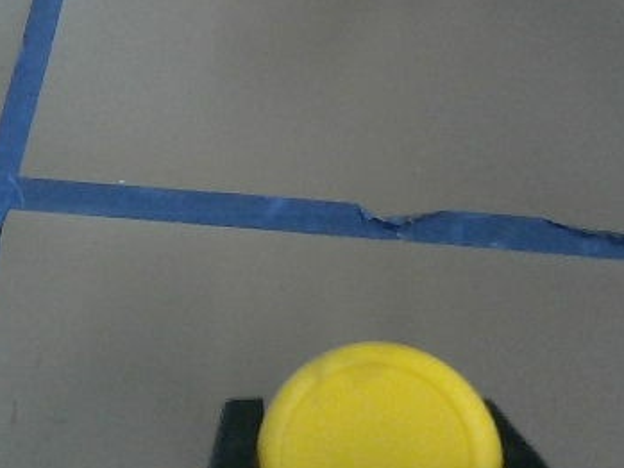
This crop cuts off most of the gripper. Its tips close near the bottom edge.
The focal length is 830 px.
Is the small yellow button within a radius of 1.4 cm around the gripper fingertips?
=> No
